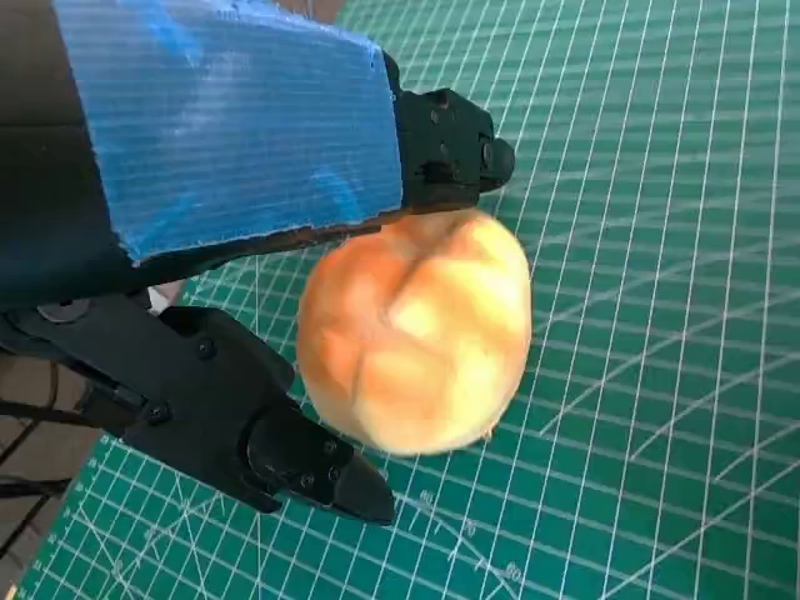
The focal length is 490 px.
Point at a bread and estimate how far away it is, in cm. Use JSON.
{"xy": [415, 311], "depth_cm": 12.5}
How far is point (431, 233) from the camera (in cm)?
14.0
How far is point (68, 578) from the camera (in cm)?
17.9
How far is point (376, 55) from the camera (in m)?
0.077
